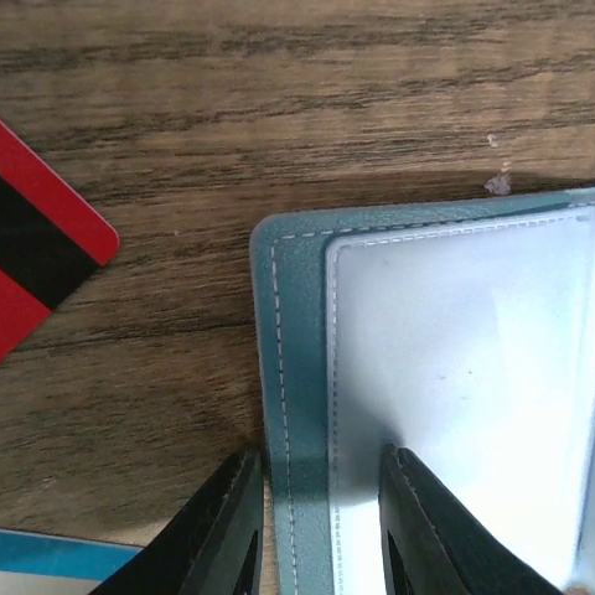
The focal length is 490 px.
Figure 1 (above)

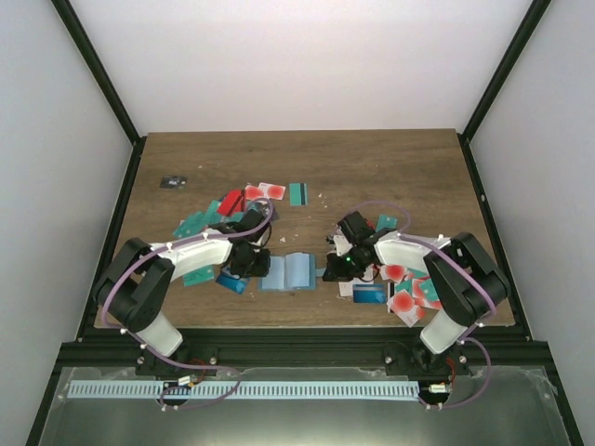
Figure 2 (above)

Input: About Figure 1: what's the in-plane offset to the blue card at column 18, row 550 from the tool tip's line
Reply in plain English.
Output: That's 0.057 m left and 0.008 m down.
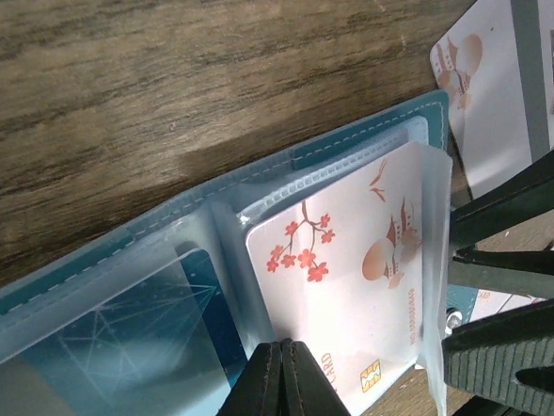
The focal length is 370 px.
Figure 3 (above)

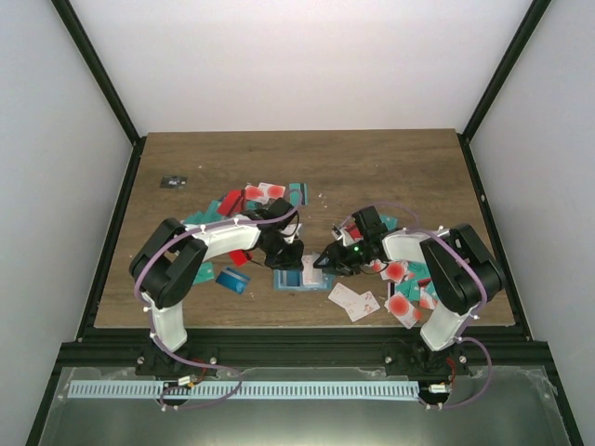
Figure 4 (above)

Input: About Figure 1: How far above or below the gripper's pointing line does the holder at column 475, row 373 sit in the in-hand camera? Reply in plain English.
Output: 0.016 m up.
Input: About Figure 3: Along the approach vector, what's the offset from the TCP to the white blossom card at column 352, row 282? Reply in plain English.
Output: Estimated 0.007 m.
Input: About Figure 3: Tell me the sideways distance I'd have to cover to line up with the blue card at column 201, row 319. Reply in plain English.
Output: About 0.019 m left.
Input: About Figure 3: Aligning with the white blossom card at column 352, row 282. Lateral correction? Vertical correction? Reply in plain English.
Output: 0.018 m right and 0.020 m up, then it's aligned.
